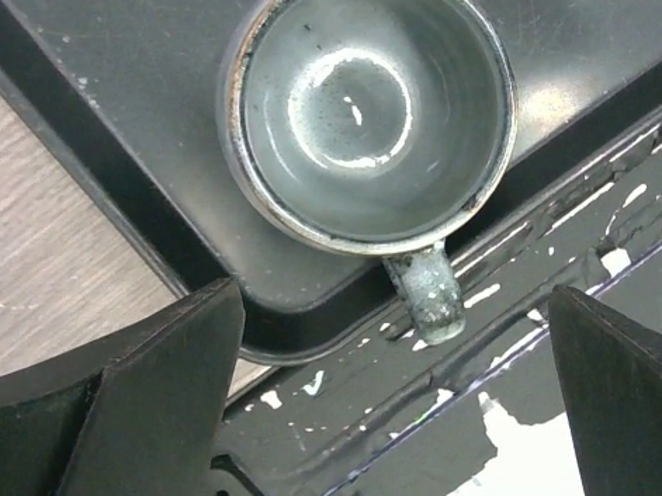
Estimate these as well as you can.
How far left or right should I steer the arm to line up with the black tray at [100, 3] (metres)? left by 0.113
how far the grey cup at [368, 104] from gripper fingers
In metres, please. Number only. 0.107
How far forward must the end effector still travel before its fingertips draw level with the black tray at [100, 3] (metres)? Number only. 0.116
